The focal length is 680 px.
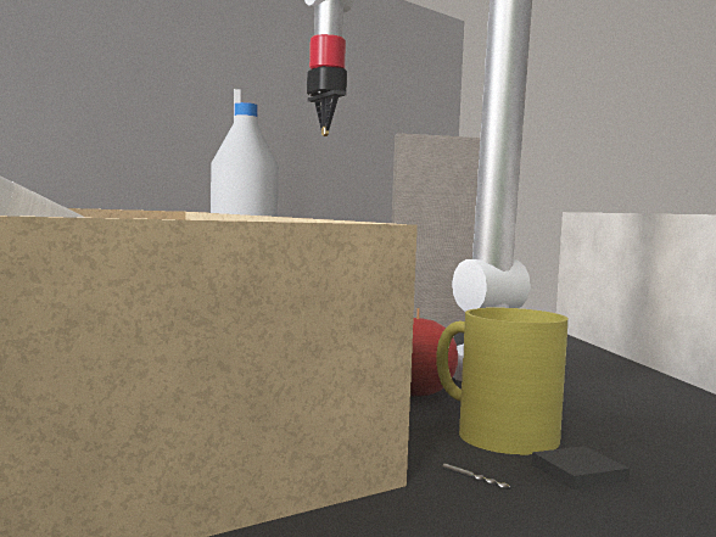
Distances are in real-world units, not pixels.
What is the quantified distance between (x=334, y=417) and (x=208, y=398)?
0.082 meters

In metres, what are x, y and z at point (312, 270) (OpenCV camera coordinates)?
(-0.026, 0.002, 0.389)

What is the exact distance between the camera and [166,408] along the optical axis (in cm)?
34.8

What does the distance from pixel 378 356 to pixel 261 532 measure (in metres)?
0.122

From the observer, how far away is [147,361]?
1.119 feet

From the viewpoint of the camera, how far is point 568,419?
0.601 m

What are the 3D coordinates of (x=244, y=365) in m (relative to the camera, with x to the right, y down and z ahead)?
(-0.062, 0.053, 0.371)

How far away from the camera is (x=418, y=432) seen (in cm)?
55.2

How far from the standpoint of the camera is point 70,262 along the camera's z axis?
317mm

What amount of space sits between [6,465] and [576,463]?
0.350 m

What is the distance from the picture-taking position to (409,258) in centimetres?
42.8

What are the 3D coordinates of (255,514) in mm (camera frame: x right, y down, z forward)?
(-58, 138, 382)

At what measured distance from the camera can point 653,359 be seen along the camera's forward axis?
2.684ft

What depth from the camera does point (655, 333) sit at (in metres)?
0.815

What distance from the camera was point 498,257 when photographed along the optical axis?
0.699 m
